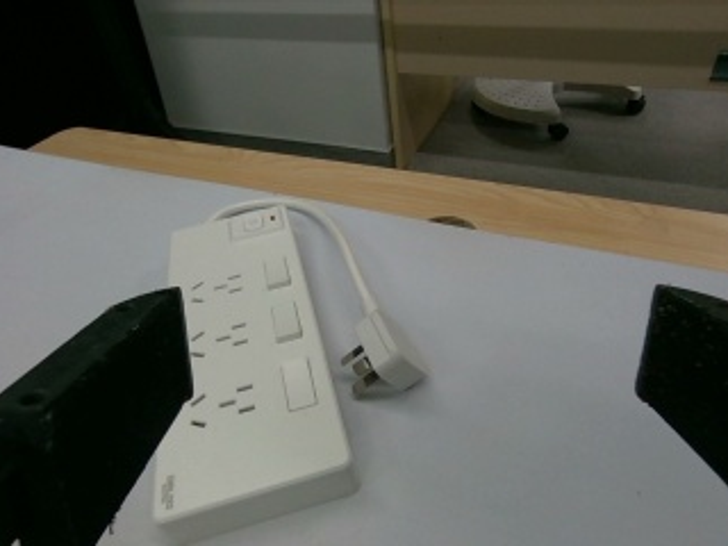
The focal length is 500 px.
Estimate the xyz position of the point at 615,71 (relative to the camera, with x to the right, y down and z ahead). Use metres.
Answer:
(0.629, -0.504, 1.221)

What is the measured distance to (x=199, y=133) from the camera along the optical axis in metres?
1.81

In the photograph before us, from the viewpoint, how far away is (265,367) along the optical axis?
0.25m

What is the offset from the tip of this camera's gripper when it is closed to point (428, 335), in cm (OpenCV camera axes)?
(2.8, 3.0, 17.7)

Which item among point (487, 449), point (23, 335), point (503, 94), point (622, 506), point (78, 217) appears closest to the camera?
point (622, 506)

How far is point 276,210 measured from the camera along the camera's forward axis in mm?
358

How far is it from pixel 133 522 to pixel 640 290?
30.0 centimetres

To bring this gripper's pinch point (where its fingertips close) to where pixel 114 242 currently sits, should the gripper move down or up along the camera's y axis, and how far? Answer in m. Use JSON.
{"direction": "up", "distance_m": 0.031}

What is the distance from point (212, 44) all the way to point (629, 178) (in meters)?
1.35

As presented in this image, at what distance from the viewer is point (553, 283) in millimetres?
308

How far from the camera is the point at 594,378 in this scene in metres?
0.25

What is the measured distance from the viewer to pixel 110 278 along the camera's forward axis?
366mm

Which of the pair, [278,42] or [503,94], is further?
[503,94]

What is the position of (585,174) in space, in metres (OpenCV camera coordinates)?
(0.680, -0.304, 1.502)

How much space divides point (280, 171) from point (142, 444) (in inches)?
17.58

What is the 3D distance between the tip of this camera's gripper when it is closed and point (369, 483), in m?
0.14

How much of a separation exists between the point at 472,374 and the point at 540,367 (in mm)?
37

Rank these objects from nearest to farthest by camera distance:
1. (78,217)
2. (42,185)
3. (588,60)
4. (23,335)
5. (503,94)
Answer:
1. (23,335)
2. (78,217)
3. (42,185)
4. (588,60)
5. (503,94)

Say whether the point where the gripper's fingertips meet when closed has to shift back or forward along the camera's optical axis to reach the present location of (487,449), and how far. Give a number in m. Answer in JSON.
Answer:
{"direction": "forward", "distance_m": 0.119}

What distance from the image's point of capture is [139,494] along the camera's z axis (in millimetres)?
235

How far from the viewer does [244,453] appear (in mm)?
217

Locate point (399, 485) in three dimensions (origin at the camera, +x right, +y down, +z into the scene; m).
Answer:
(0.016, 0.096, 0.224)

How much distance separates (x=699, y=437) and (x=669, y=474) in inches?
6.47

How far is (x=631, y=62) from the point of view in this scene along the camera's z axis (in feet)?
3.91

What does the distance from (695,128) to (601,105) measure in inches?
12.90

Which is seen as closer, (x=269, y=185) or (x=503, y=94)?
(x=269, y=185)

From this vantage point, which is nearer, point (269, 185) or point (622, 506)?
point (622, 506)
